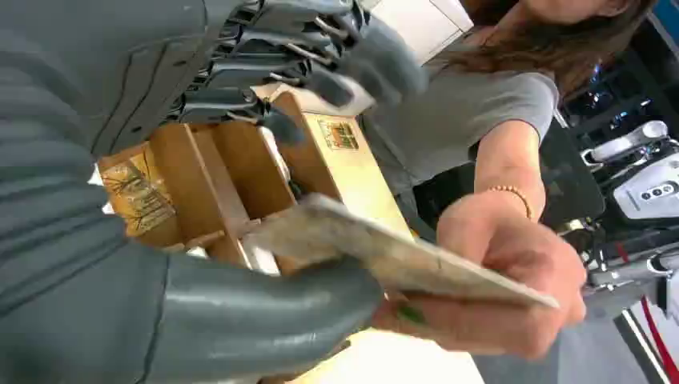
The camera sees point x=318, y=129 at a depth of 21.6 inches.
